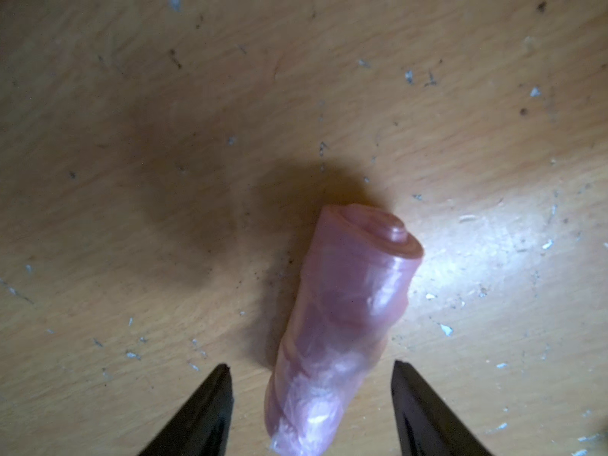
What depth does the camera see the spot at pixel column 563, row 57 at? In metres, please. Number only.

0.082

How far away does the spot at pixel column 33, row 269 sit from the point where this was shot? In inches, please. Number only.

4.7

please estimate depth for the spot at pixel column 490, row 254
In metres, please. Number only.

0.107

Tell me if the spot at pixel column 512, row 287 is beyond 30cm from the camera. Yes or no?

no

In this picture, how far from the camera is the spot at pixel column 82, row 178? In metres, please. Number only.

0.103

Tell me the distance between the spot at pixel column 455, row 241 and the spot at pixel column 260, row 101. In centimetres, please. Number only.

9.3

